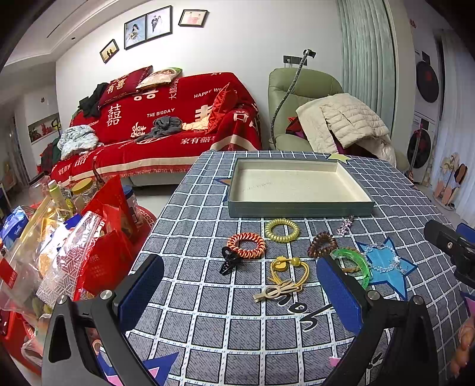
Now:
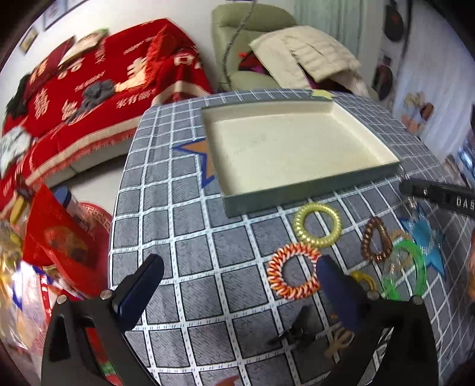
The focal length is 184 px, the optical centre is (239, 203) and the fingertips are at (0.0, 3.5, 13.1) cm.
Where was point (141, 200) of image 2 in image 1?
[186, 200]
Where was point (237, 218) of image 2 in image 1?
[235, 218]
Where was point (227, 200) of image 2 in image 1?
[230, 204]
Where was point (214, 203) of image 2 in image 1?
[226, 209]
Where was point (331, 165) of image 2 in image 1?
[310, 199]
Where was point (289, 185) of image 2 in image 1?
[270, 202]
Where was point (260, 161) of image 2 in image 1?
[263, 195]
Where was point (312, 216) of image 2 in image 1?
[280, 226]
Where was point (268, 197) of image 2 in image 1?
[254, 208]
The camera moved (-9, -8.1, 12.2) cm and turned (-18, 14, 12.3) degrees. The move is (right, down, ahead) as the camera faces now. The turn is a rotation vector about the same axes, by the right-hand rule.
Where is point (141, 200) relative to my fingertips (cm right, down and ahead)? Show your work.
In image 1: (186, 200)
Lens distortion: large, but it mostly cancels out here
Without the rotation = (186, 200) rotated by (18, -14, -12.3) degrees = (122, 155)
Disparity in y = 155 − 200 = -45 px
Pixels from centre = 155 − 203 = -48 px
Depth = (focal length × move down − pixels from centre × move ahead) ÷ disparity = (184 × (-8.1) − (-48) × 12.2) ÷ (-45) = (-1490.4 − (-585.6)) ÷ (-45) = -904.8 ÷ (-45) = 20.1 cm
Right of the camera ≈ -12.0 cm
Down from the camera ≈ -0.3 cm
Offset = (right, down, depth) − fingertips = (-12.0, -0.3, 20.1) − (0.0, 3.5, 13.1) = (-12.0, -3.8, 7.0) cm
Between the fingers? no
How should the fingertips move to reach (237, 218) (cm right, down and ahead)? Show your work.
In image 1: (235, 218)
Lens distortion: small
Without the rotation = (235, 218) rotated by (18, -14, -12.3) degrees = (185, 165)
Disparity in y = 165 − 218 = -53 px
Pixels from centre = 165 − 203 = -38 px
Depth = (focal length × move down − pixels from centre × move ahead) ÷ disparity = (184 × (-8.1) − (-38) × 12.2) ÷ (-53) = (-1490.4 − (-463.6)) ÷ (-53) = -1026.8 ÷ (-53) = 19.4 cm
Right of the camera = (x − centre x) × depth ÷ focal length = (237 − 239) × 19.4 ÷ 184 = -0.2 cm
Down from the camera = (y − centre y) × depth ÷ focal length = (218 − 203) × 19.4 ÷ 184 = 1.6 cm
Offset = (right, down, depth) − fingertips = (-0.2, 1.6, 19.4) − (0.0, 3.5, 13.1) = (-0.2, -1.9, 6.3) cm
Between the fingers? no
